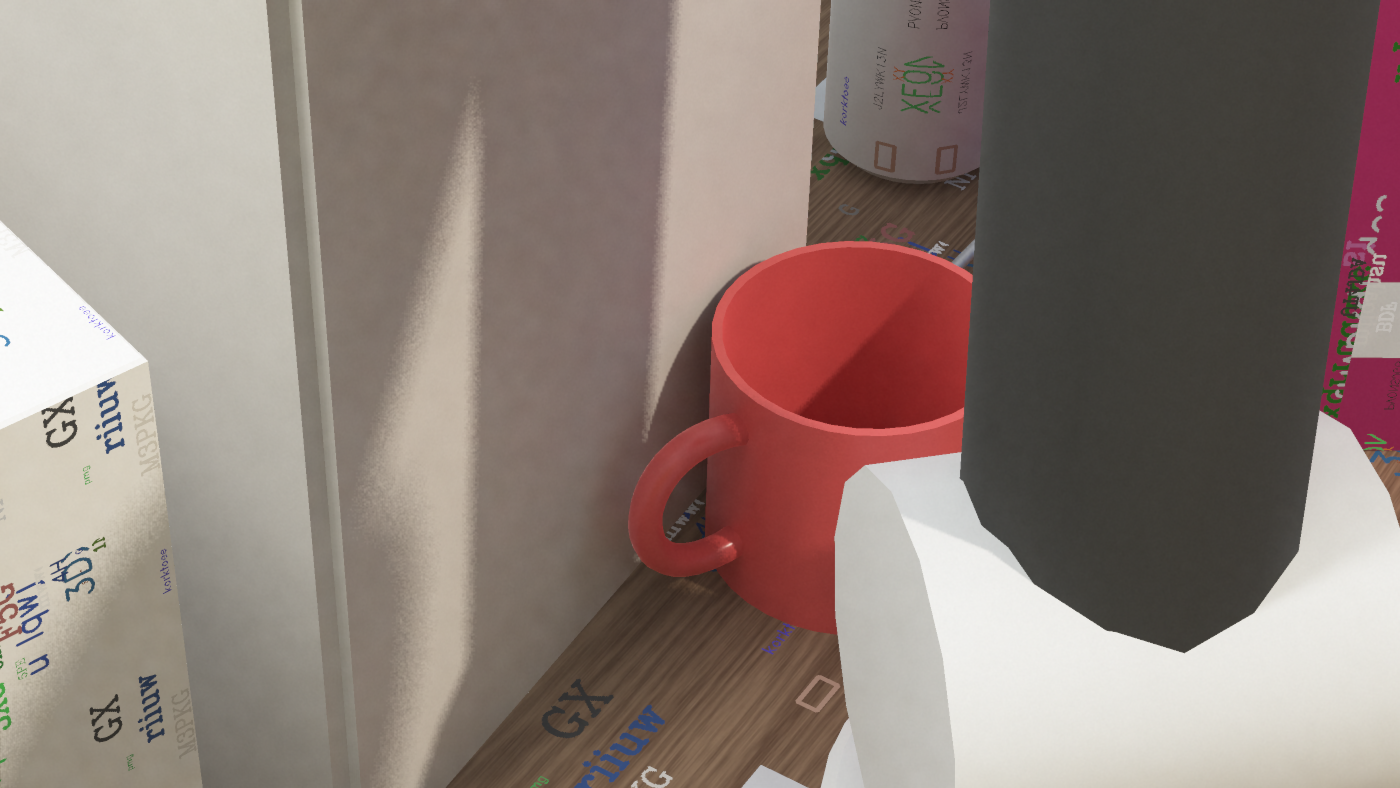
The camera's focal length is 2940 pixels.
What is the Euclidean distance between the mug seen at (824, 366) and the spot at (600, 281)? Use m. Round it. Roughly 0.14 m
what is distance between the spot at (1238, 654) and the spot at (877, 652)
Use m. Round it. Roughly 0.10 m
Compute the depth of the mug seen at (824, 366) in camera coordinates. Use m. Round it. Roughly 0.92 m
In the actual world, the spot at (856, 781) is how far from the spot at (936, 196)? Use m. Round it. Roughly 0.31 m
Please report the distance between the lens and the spot at (1238, 654). Use m. Round it. Roughly 0.69 m
